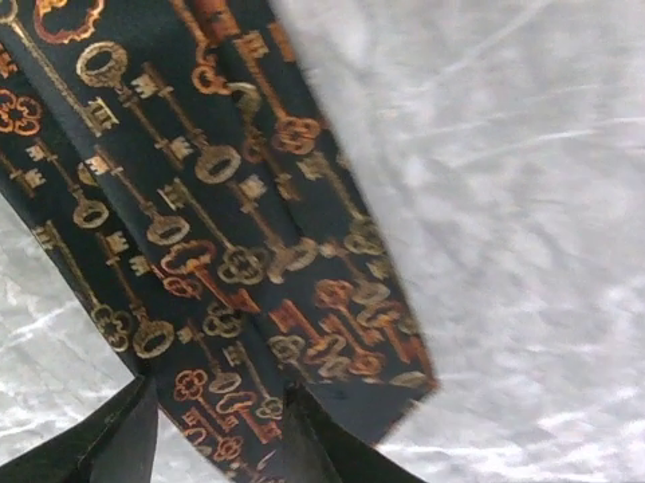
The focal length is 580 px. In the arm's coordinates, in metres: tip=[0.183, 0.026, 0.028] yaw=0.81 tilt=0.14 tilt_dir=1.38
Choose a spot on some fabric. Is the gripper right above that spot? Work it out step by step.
Fabric: pixel (126, 108)
Going straight down, the gripper lands at: (210, 342)
Gap right in the picture ≈ -0.014 m
Gap up in the picture ≈ 0.067 m
Picture right, in the arm's axes = (cos(yaw), sin(yaw)) = (cos(0.81), sin(0.81)) = (0.689, 0.724)
Picture up, in the arm's axes = (-sin(yaw), cos(yaw)) = (-0.724, 0.689)
Move = gap right × picture right + gap up × picture up = -0.014 × (0.689, 0.724) + 0.067 × (-0.724, 0.689) = (-0.058, 0.036) m
Target = tip + move = (0.183, 0.026) + (-0.058, 0.036) = (0.125, 0.062) m
Length of the move = √((-0.058)² + 0.036²) = 0.068 m
Lined up (within 0.02 m)? 0.068 ≥ 0.02, so no
